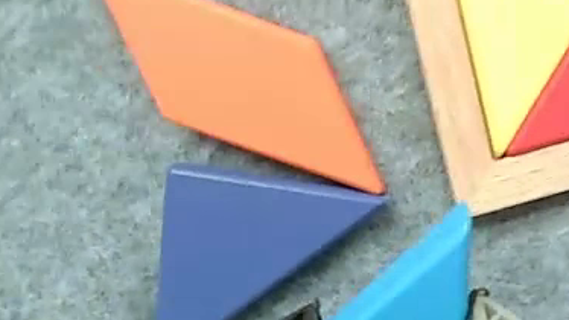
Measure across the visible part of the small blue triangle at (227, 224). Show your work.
Real span ≈ 3.2 cm
Opposite edges: (182, 164), (273, 285)
Span in the image = sqrt((273 - 182)^2 + (285 - 164)^2) = 151 px
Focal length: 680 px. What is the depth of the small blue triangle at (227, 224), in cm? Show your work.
Distance = focal length * real span / span in the image = 680 * 3.2 / 151 = 14.4 cm
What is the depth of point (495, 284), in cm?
15.9
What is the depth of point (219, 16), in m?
0.138
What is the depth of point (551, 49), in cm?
13.7
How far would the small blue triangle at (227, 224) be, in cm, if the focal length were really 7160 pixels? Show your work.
Distance = focal length * real span / span in the image = 7160 * 3.2 / 151 = 151.7 cm
